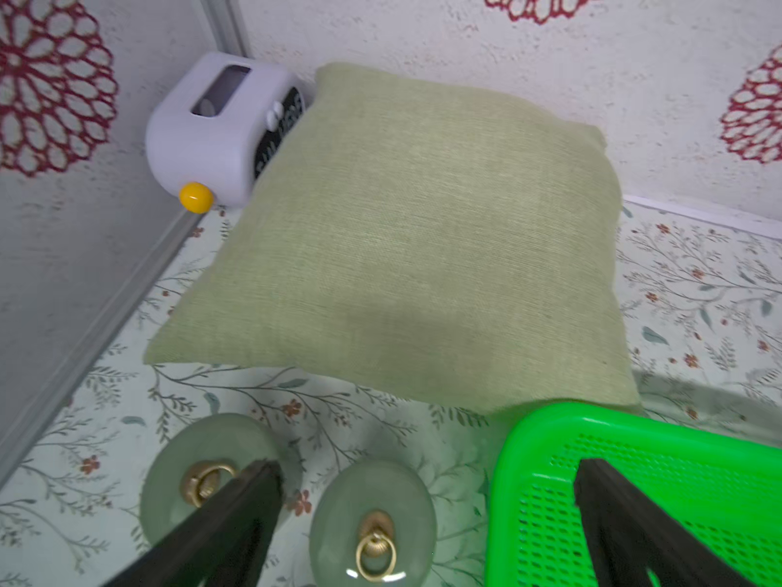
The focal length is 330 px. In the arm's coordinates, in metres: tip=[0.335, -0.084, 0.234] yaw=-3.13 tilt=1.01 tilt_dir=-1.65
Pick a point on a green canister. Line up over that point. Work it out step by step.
Green canister: at (372, 522)
Spot straight below the gripper: (411, 488)
Error right in the image ≈ -0.023 m
Error up in the image ≈ -0.017 m
Image right, in the arm's axes = (cos(yaw), sin(yaw)) = (cos(-3.13), sin(-3.13)) = (-1.000, -0.012)
Image up, in the arm's axes = (-sin(yaw), cos(yaw)) = (0.012, -1.000)
Move = error right × image right + error up × image up = -0.023 × (-1.000, -0.012) + (-0.017) × (0.012, -1.000) = (0.023, 0.017) m
New position = tip + move = (0.335, -0.084) + (0.023, 0.017) = (0.358, -0.067) m
Distance to move = √(0.023² + 0.017²) = 0.029 m
Lined up before moving (within 0.02 m)? 0.029 ≥ 0.02, so no
